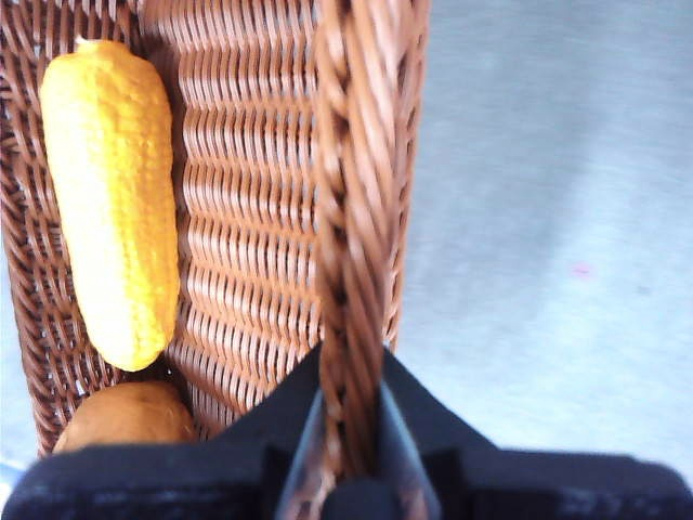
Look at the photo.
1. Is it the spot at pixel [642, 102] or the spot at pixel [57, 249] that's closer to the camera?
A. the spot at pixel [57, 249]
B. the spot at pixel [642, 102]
A.
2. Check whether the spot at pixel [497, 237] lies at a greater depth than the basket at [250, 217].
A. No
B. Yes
B.
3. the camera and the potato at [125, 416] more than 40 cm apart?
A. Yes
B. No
B.
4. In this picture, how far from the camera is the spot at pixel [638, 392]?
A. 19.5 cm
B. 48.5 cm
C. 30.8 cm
C.
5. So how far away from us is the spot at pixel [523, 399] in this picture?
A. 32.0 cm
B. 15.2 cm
A.
